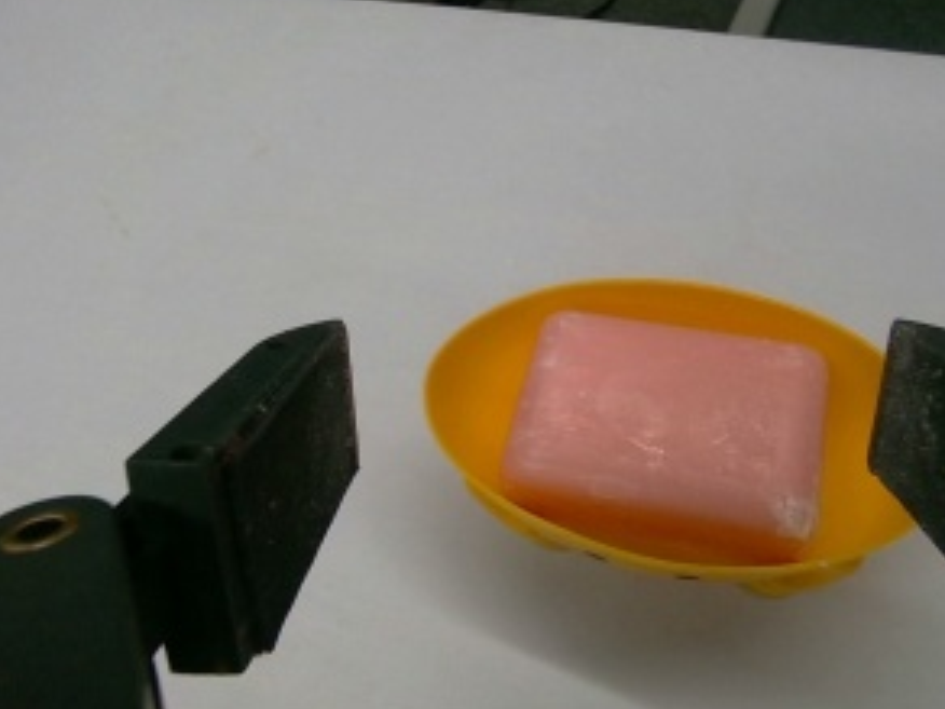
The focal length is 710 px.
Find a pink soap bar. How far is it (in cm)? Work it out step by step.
Pixel: (665, 454)
Edges: (516, 418), (820, 464)
Span in pixels = √((820 - 516)² + (464 - 418)²) = 307 px
True span ≈ 7.2 cm
Depth = focal length · true span / span in pixels = 710 · 7.2 / 307 = 16.7 cm
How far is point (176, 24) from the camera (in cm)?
40.5
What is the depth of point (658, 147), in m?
0.299
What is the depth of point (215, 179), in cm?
32.7
